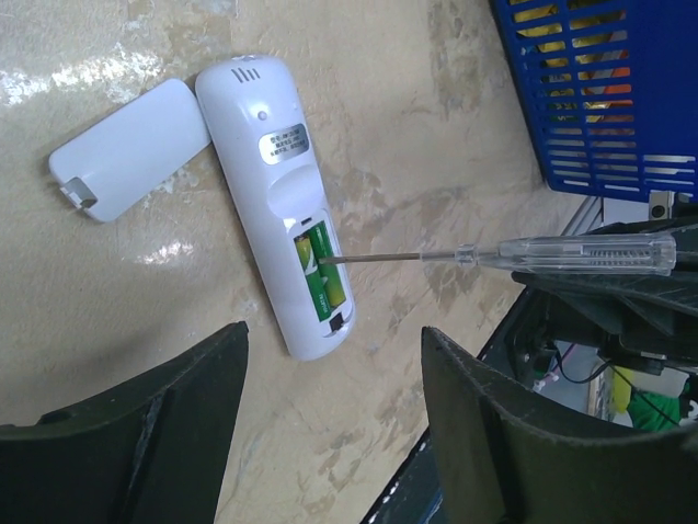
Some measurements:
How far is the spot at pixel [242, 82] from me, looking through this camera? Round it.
16 cm

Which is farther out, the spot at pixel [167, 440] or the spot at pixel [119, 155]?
the spot at pixel [119, 155]

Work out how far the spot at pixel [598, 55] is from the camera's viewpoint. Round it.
34 cm

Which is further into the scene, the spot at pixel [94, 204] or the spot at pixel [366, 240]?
the spot at pixel [366, 240]

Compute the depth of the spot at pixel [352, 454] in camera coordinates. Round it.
27 cm

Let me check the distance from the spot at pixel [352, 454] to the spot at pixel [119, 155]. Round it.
22 cm

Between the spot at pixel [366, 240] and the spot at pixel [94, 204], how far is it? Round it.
15 cm

